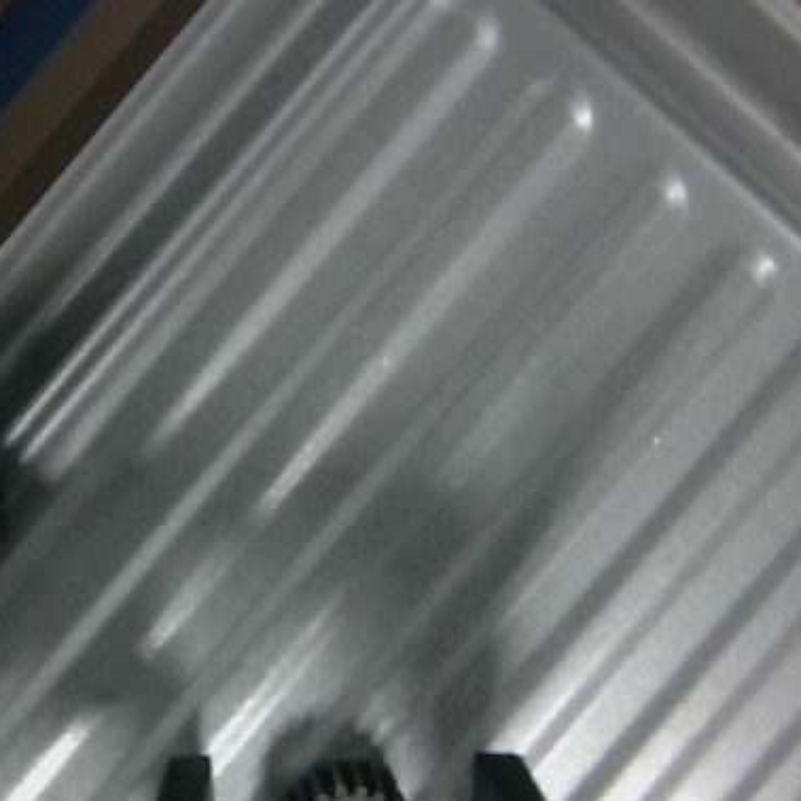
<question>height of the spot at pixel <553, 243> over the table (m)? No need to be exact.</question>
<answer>Its height is 0.00 metres.</answer>
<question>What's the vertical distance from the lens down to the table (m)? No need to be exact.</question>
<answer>It's 0.16 metres up.</answer>
